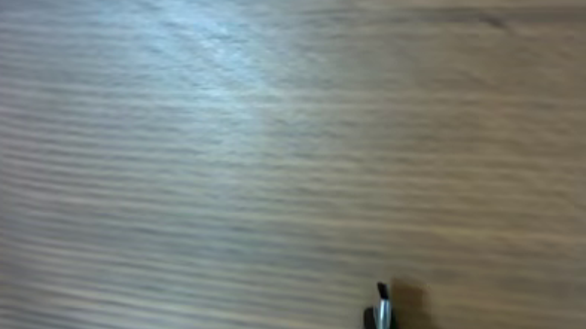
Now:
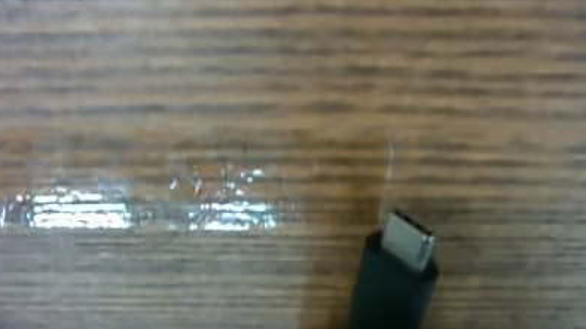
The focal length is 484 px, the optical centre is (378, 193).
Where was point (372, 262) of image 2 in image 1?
moved
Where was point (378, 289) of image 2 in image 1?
moved
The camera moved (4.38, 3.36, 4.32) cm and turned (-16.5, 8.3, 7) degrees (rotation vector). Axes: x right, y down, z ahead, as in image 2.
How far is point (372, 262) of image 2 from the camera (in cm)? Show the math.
In image 1: it moved, so can't triangulate
Depth by eye ≈ 7.9 cm
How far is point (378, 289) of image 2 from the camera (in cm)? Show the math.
In image 1: it moved, so can't triangulate
Depth by eye ≈ 8.0 cm
